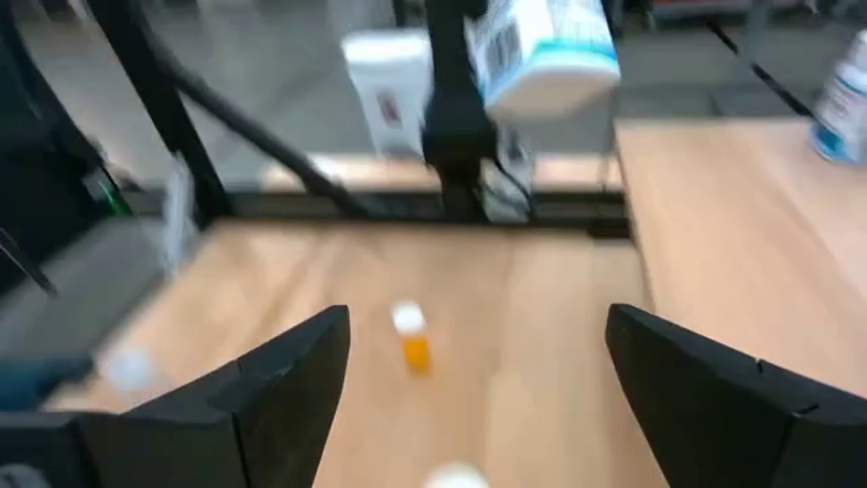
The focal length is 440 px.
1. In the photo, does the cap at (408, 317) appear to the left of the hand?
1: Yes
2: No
1
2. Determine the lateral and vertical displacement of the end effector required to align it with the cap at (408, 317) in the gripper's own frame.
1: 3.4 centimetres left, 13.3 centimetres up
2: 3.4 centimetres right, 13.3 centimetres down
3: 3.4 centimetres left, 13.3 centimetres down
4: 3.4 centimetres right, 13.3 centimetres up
3
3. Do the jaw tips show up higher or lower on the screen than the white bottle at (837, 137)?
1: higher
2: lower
2
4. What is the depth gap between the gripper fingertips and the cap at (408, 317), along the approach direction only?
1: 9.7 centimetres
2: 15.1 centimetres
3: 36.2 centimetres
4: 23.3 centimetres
4
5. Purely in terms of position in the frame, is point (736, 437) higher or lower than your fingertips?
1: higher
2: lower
2
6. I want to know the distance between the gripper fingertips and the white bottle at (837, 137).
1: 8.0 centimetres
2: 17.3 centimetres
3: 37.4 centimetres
3
